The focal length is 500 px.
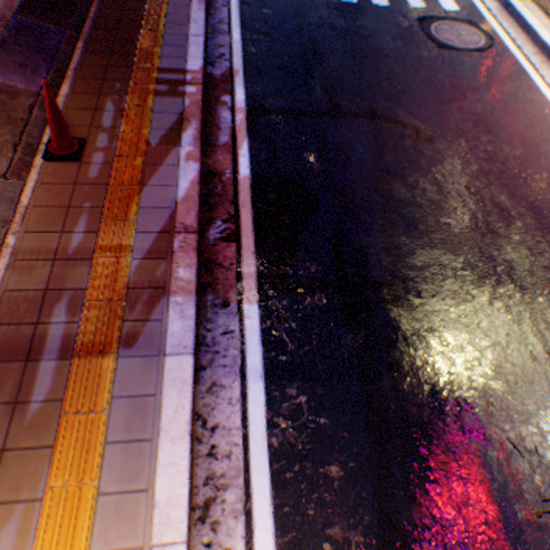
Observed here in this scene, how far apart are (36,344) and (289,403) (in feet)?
6.94

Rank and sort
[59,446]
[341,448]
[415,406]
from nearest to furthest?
1. [59,446]
2. [341,448]
3. [415,406]

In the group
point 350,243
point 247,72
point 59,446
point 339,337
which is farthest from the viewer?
point 247,72

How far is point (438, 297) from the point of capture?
507 cm

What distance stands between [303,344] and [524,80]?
264 inches

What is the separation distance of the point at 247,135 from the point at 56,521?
471 cm

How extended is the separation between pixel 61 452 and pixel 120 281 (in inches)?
59.7

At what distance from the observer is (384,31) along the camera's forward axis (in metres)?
8.77

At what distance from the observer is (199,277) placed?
497 cm

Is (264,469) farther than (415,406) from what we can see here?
No

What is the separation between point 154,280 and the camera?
4.68 meters

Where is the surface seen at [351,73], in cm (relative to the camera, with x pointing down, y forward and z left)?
(-324, 772, -125)

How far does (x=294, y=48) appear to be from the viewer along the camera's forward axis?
8.05 metres

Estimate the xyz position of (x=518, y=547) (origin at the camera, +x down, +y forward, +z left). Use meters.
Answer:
(2.01, 3.69, -1.81)

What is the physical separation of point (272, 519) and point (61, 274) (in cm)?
277

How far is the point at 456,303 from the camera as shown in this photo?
16.5 ft

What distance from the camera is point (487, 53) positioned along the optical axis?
8.61 meters

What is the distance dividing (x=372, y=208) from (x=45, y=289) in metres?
3.53

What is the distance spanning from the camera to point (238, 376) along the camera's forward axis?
437 cm

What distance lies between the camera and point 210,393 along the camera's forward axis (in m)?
4.25

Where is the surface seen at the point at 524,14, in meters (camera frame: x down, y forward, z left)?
(-5.26, 9.38, -5.04)

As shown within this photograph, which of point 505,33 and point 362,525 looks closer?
point 362,525

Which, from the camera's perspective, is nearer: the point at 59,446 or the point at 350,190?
the point at 59,446
